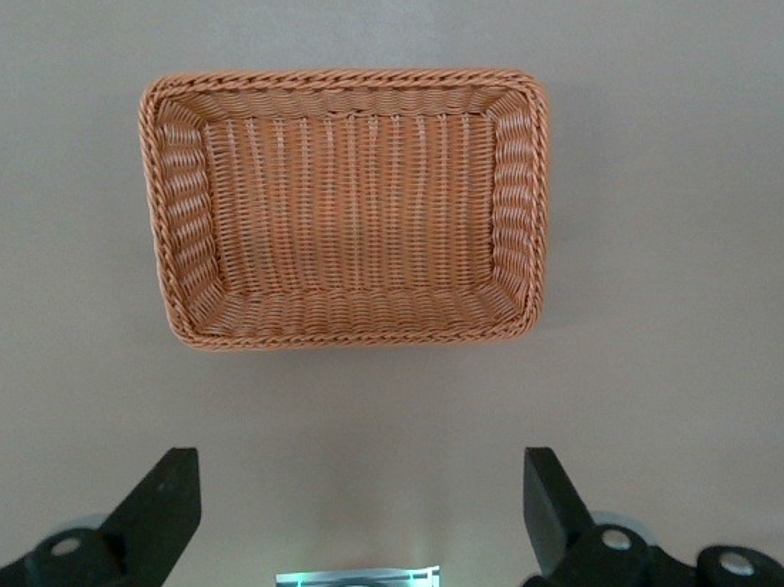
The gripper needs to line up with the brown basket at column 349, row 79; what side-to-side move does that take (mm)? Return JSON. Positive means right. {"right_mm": -29}
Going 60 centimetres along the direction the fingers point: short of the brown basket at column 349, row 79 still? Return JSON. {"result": false}
